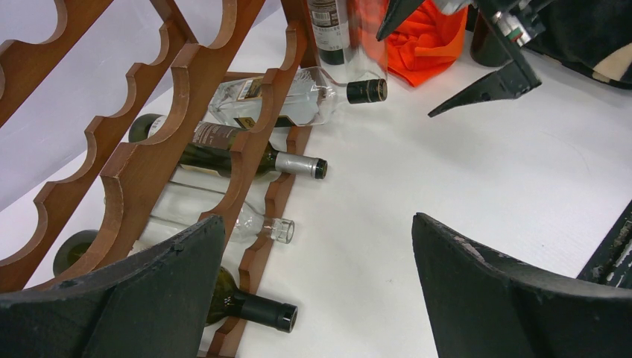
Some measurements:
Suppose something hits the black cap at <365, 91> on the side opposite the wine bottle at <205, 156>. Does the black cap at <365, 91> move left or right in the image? left
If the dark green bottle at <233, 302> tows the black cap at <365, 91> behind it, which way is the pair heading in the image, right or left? left
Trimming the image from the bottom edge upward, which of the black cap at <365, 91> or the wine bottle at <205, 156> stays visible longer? the black cap
